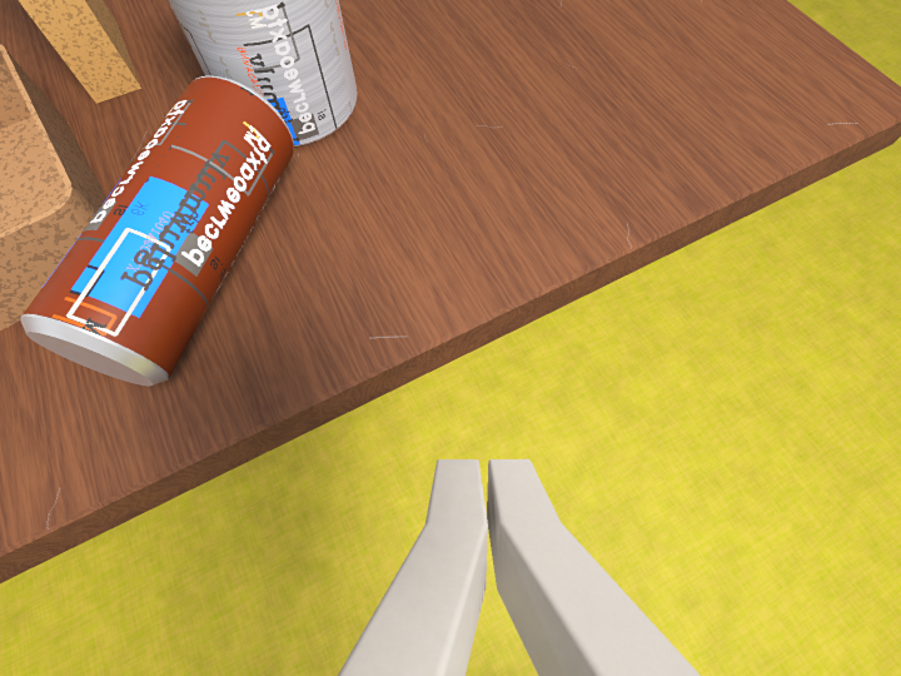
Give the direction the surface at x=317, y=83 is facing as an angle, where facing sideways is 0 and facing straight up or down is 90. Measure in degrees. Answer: 0°.
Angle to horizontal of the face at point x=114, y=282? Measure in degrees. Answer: 25°.
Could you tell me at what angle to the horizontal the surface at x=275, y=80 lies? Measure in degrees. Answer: 90°.
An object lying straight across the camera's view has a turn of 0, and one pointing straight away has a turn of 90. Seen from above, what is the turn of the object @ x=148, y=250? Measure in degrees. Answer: 74°.
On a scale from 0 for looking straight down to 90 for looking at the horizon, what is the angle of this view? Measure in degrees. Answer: 25°.
